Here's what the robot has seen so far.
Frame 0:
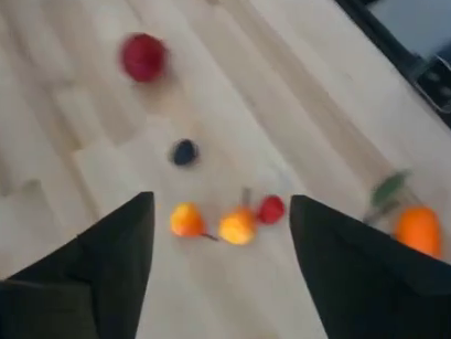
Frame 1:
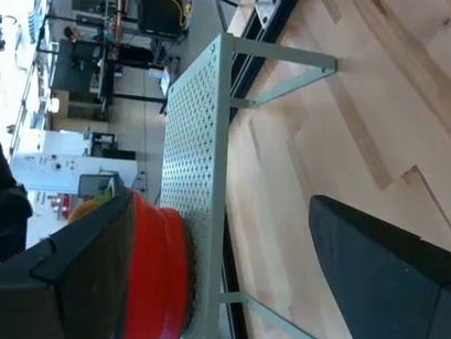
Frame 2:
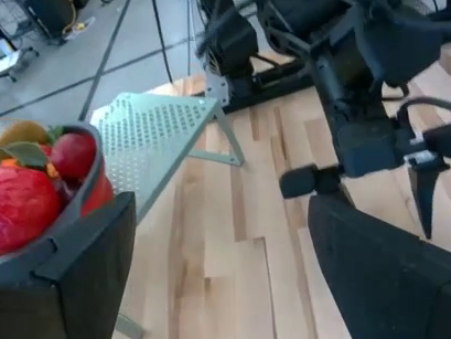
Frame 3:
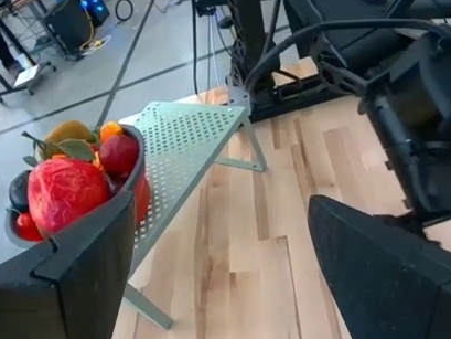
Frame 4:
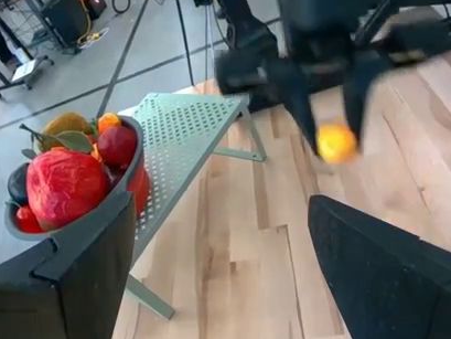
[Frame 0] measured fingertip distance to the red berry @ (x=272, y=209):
21.1cm
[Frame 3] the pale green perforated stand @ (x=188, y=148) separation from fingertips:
42.1cm
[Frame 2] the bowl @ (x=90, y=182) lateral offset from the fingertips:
11.1cm to the left
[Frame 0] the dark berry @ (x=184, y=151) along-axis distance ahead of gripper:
21.5cm
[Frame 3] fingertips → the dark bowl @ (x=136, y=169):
30.4cm
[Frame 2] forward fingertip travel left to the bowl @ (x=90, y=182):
22.7cm
